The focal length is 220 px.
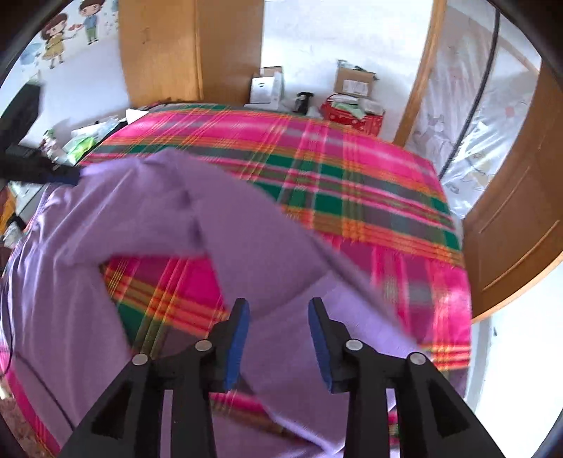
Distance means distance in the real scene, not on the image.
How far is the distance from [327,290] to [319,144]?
25.8cm

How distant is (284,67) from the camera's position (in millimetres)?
1003

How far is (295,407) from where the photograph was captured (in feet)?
0.396

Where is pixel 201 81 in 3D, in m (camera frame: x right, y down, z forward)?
(-0.379, -0.797, 0.768)

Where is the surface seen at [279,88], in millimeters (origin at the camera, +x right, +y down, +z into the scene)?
(2, -979, 1082)

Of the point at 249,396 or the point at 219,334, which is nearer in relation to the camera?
the point at 219,334

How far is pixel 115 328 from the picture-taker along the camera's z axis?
13.9cm

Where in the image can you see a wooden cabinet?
[190, 49]

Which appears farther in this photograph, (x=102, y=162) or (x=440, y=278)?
(x=102, y=162)

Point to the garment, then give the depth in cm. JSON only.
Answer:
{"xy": [229, 211], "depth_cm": 21.0}

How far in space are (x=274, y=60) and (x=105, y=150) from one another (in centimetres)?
122.9

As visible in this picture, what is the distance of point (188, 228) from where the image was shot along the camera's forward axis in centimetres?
20.5

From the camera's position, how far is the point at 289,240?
195 mm

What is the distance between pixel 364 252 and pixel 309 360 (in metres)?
0.122

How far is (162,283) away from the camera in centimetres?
17.3

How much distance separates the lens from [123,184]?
232 mm

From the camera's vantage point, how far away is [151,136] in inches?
13.18

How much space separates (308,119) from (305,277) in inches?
14.26

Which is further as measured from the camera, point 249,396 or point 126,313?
point 126,313
